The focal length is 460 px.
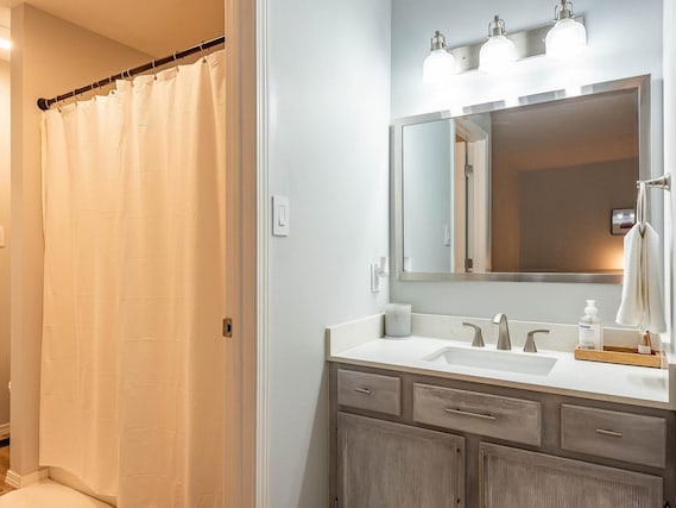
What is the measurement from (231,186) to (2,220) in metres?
2.37

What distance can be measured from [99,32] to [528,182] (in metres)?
2.50

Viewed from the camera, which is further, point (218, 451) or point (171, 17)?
point (171, 17)

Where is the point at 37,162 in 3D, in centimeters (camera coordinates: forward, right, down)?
(234, -155, -47)

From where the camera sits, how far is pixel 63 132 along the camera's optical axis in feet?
7.47

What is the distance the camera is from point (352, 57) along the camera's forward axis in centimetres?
192

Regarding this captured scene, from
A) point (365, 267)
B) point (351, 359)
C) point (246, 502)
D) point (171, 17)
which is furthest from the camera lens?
point (171, 17)

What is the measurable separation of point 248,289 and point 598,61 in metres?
1.63

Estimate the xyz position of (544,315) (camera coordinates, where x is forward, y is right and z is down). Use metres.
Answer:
(1.91, 0.87, 0.26)

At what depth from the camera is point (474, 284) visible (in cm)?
206

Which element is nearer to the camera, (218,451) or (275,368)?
(275,368)

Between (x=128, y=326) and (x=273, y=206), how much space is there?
37.4 inches

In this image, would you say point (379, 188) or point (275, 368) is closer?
point (275, 368)

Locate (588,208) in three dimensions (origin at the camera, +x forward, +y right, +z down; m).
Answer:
(1.81, 1.00, -0.18)

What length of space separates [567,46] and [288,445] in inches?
71.8

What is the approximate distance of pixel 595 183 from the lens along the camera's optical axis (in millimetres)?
1799

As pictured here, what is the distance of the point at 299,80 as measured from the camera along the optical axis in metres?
1.61

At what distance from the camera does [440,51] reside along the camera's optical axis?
2055mm

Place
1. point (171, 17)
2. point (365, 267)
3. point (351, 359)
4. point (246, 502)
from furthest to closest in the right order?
point (171, 17) → point (365, 267) → point (351, 359) → point (246, 502)

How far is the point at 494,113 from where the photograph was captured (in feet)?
6.57

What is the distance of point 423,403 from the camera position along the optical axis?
156 cm

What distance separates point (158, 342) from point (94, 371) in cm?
49

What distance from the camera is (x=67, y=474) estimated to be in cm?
229
